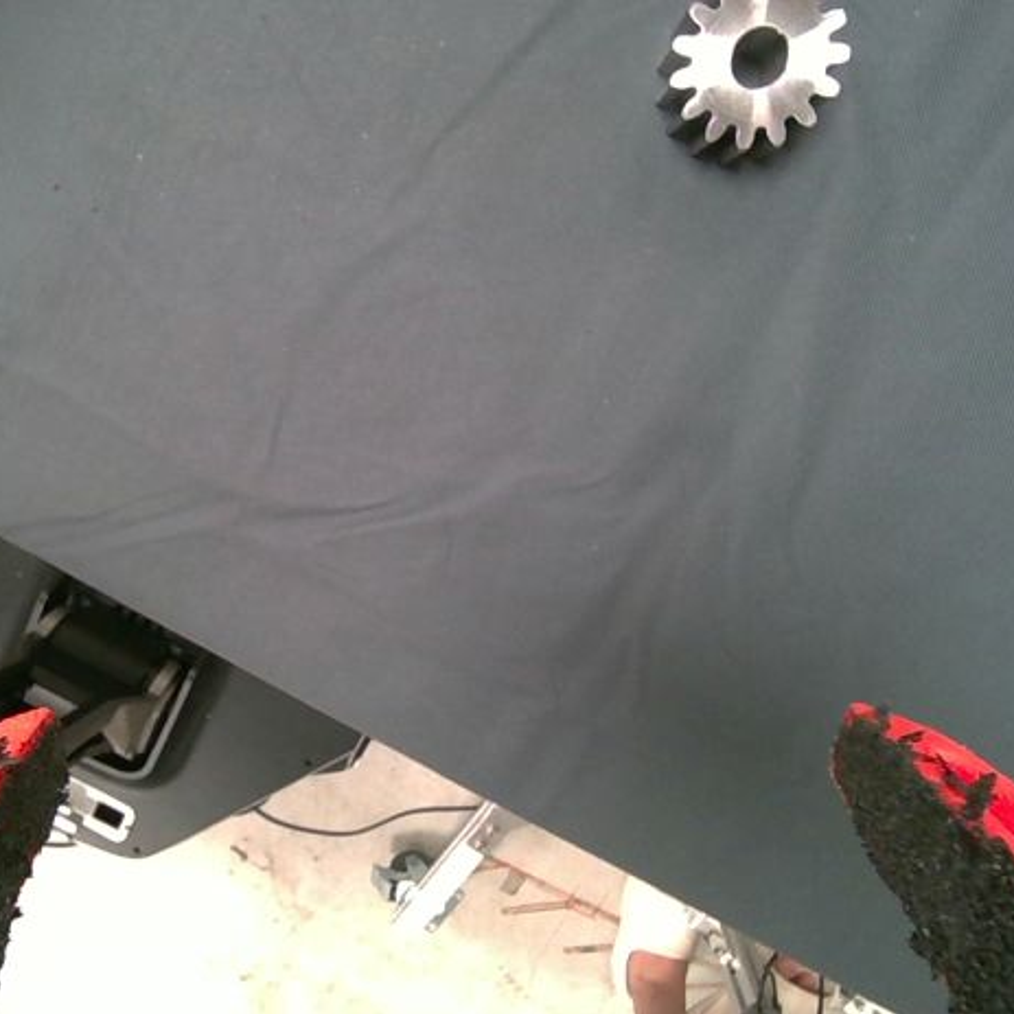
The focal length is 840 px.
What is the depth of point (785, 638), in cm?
32.3
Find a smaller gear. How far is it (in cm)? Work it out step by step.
Position in the image: (747, 64)
Endpoints: (669, 79), (835, 79)
Size in pixels = 835 - 669 = 166 px
Physical size ≈ 4.9 cm
Depth = focal length · physical size / size in pixels = 840 · 4.9 / 166 = 24.8 cm
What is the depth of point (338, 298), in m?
0.314
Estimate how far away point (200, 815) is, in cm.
100.7
